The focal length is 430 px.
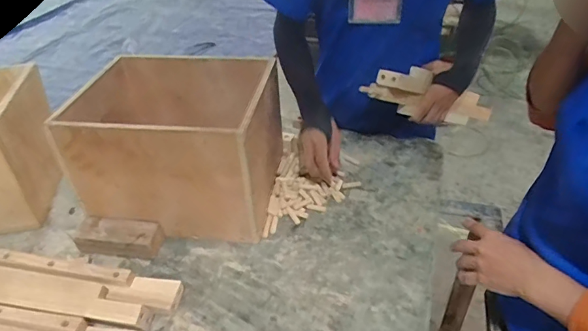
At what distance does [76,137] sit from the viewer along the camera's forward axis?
2.204ft

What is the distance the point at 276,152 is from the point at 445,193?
1331 mm

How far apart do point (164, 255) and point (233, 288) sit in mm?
149

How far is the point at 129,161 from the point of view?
67.5 centimetres

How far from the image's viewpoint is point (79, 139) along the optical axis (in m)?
0.672

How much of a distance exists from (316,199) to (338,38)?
1.094 feet

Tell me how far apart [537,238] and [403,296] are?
21.4 cm

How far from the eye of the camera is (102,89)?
31.92 inches

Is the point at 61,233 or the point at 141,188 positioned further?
the point at 61,233

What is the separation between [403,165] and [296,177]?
0.786 ft

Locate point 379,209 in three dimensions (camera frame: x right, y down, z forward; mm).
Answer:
(164, 83, 824)

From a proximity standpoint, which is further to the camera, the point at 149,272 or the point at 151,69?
the point at 151,69

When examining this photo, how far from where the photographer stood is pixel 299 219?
2.617 ft

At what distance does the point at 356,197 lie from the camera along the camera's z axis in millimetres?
845

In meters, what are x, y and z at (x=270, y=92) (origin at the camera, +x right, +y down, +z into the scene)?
(-0.044, -0.134, 0.792)

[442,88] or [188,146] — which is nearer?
[188,146]

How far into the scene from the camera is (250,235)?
0.750 metres

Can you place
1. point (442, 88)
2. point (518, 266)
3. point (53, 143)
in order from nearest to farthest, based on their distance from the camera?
point (518, 266)
point (53, 143)
point (442, 88)

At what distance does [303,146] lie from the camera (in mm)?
814

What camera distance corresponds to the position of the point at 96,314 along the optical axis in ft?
2.018

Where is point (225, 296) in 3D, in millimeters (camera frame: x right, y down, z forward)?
(-109, 206, 679)

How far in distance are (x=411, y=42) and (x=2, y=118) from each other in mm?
732

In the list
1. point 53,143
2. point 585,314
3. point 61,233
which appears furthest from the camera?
point 61,233
